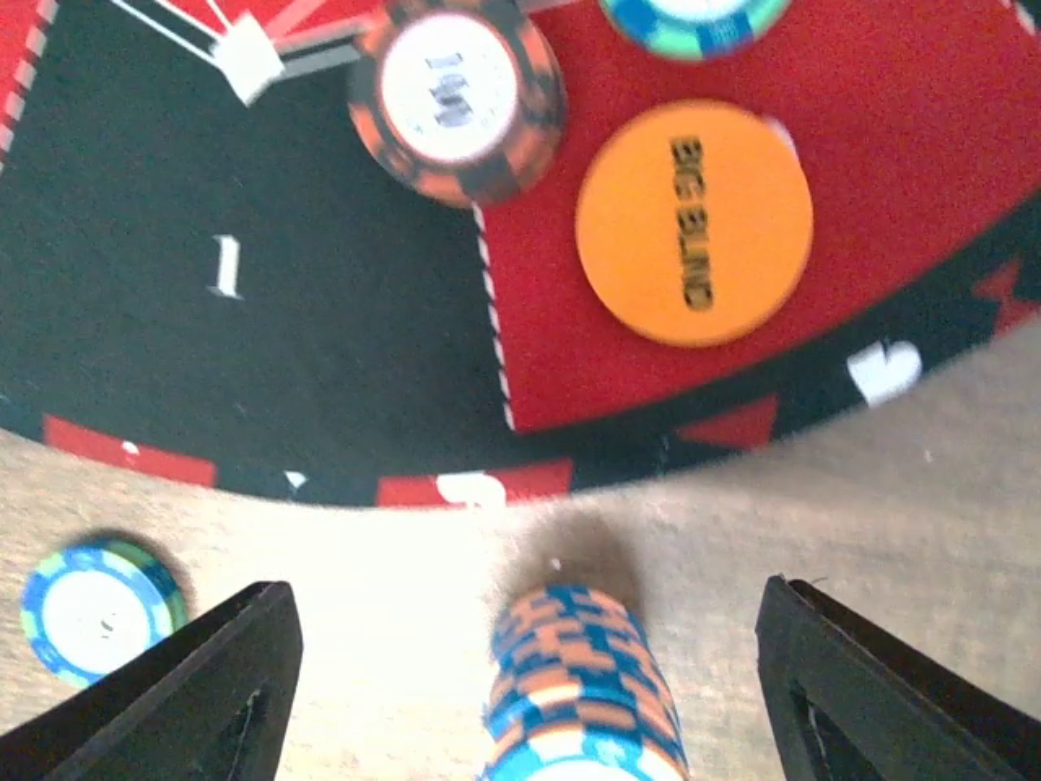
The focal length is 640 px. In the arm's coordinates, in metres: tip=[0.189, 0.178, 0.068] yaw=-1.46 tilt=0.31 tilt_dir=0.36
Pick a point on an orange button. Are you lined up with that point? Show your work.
Orange button: pixel (695, 207)
Where the gripper would land: (545, 505)
Offset right in the picture: about 0.032 m
Offset up in the picture: about 0.067 m
Picture right, in the arm's axes = (cos(yaw), sin(yaw)) = (cos(-1.46), sin(-1.46)) = (0.111, -0.994)
Picture up, in the arm's axes = (-sin(yaw), cos(yaw)) = (0.994, 0.111)
Move = offset right * picture right + offset up * picture up = 0.032 * (0.111, -0.994) + 0.067 * (0.994, 0.111) = (0.070, -0.024) m
Goal = tip + move = (0.189, 0.178) + (0.070, -0.024) = (0.259, 0.154) m
Length of the move = sqrt(0.070^2 + (-0.024)^2) = 0.074 m
Lined up (within 0.02 m)? 0.074 >= 0.02, so no
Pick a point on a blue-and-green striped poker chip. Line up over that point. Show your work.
Blue-and-green striped poker chip: pixel (709, 28)
Where the gripper would land: (545, 505)
Offset right in the picture: about 0.032 m
Offset up in the picture: about 0.100 m
Picture right, in the arm's axes = (cos(yaw), sin(yaw)) = (cos(-1.46), sin(-1.46)) = (0.111, -0.994)
Picture up, in the arm's axes = (-sin(yaw), cos(yaw)) = (0.994, 0.111)
Move = offset right * picture right + offset up * picture up = 0.032 * (0.111, -0.994) + 0.100 * (0.994, 0.111) = (0.103, -0.021) m
Goal = tip + move = (0.189, 0.178) + (0.103, -0.021) = (0.292, 0.157) m
Length of the move = sqrt(0.103^2 + (-0.021)^2) = 0.105 m
Lined up already (within 0.02 m)? 0.105 >= 0.02, so no
